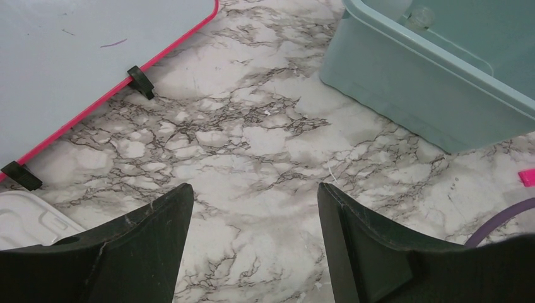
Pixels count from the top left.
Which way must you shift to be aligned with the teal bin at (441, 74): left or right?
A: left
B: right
B
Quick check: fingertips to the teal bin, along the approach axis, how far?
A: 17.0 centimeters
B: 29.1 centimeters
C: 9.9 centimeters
A
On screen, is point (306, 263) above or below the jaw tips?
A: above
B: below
B
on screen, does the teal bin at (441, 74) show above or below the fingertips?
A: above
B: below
A
